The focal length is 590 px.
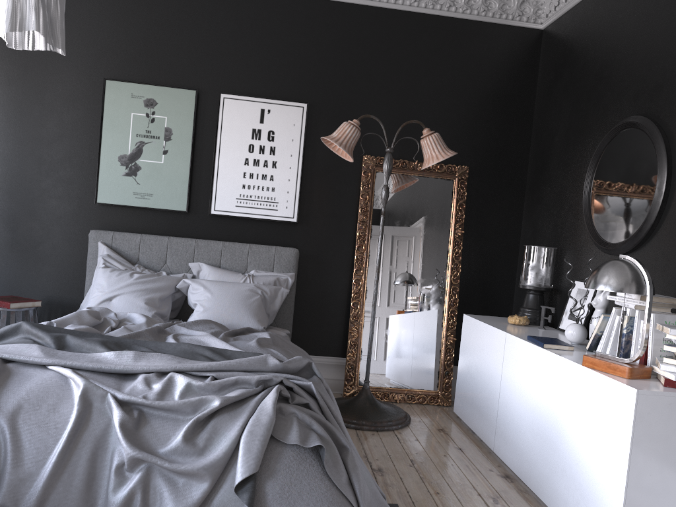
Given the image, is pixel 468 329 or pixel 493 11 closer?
pixel 468 329

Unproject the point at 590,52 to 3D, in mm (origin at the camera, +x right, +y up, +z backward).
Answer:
(1955, 1647, -4532)

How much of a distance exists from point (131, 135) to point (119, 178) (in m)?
0.39

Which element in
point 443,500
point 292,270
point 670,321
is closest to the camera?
point 670,321

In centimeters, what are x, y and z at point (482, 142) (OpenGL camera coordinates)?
(134, 113, -543)

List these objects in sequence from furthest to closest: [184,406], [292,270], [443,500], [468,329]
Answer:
[292,270] > [468,329] > [443,500] > [184,406]

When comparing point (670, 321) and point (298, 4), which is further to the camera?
point (298, 4)

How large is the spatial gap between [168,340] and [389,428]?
1828 millimetres

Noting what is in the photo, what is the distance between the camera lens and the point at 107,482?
96.9 inches

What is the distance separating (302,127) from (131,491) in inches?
141

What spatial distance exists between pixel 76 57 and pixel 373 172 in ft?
8.98

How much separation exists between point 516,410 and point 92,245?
362 cm

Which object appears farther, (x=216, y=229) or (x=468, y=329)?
(x=216, y=229)

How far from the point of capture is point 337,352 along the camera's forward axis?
540cm

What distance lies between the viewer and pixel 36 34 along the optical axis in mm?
1628

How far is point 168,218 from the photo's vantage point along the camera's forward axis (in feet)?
17.0

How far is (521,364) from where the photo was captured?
3744 mm

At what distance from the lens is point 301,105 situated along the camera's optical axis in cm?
519

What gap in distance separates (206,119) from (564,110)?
3.06 meters

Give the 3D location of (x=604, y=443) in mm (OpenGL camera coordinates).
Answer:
(1264, -848, -2776)

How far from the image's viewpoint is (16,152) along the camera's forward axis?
16.4 ft

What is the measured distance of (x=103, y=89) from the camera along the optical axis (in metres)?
5.00

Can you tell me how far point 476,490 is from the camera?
3495 millimetres
